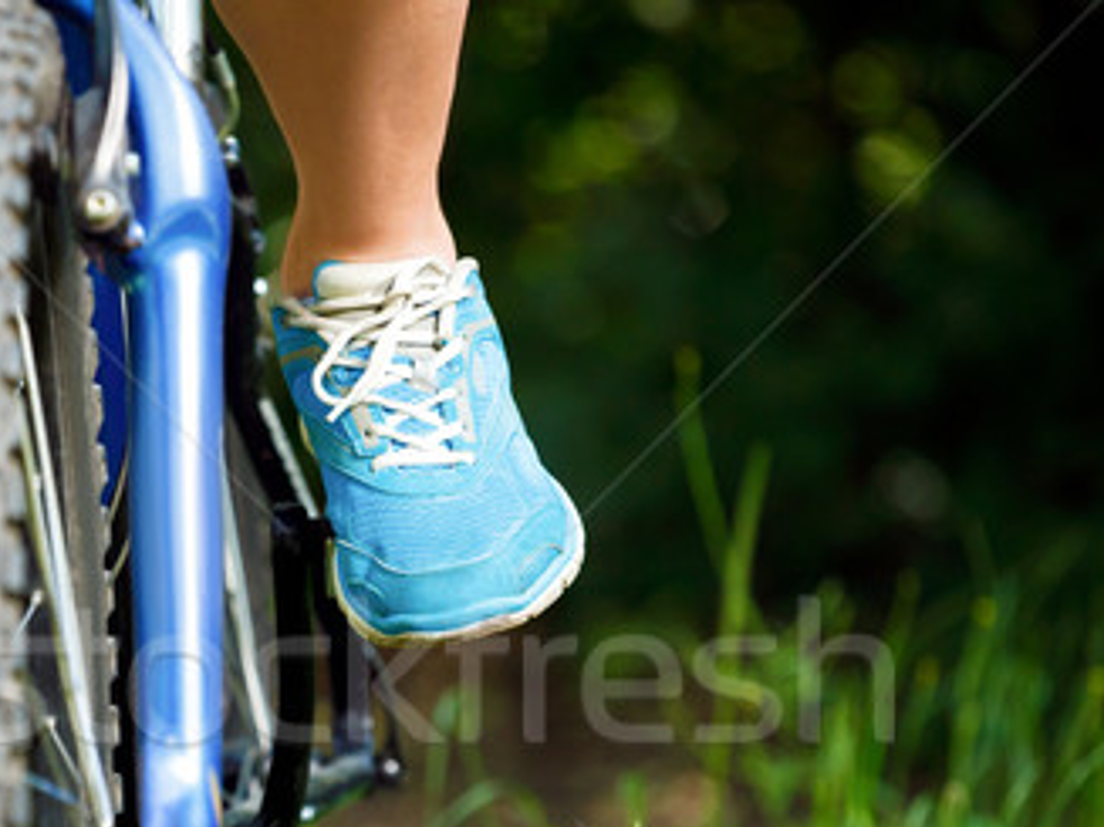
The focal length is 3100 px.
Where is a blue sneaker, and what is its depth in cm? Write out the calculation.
Position in the image: (423, 454)
Edge pixels: (356, 264), (487, 632)
Apparent span = sqrt((487 - 356)^2 + (632 - 264)^2) = 391 px
Actual span: about 15.5 cm
Depth = focal length * actual span / apparent span = 3100 * 15.5 / 391 = 122.9 cm
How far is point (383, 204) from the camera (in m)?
1.212
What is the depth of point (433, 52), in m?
1.177
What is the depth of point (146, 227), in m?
1.054
